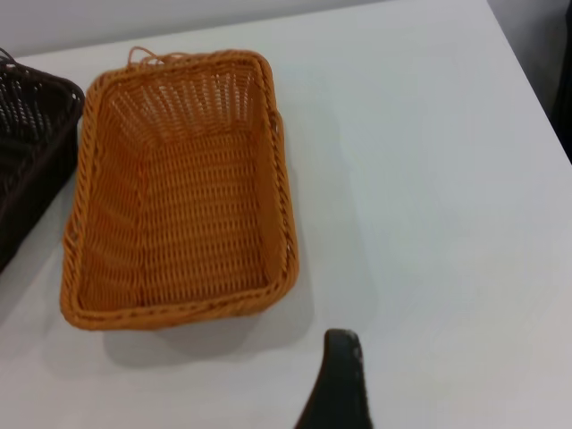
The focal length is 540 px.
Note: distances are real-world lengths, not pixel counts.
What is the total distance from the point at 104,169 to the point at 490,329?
395 millimetres

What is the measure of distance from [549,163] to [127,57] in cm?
54.5

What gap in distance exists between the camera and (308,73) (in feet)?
2.231

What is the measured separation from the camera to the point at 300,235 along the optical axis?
54.9 cm

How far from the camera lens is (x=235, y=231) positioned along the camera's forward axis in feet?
1.812

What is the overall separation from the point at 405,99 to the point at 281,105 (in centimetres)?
14.5

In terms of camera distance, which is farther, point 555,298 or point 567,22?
point 567,22

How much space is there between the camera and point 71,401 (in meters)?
0.482

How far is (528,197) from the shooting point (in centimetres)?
54.6

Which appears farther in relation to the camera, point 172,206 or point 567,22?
point 567,22

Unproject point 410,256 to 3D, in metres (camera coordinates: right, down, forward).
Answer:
(0.124, 0.036, 0.522)

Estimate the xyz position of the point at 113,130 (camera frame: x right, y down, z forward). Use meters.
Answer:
(-0.181, -0.097, 0.590)

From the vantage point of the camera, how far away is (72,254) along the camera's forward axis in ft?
1.545

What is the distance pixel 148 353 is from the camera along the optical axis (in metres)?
0.498

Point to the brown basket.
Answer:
(179, 197)

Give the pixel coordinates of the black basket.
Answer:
(28, 151)

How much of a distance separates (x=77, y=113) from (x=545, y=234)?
1.589 ft

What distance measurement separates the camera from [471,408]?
44.0 centimetres
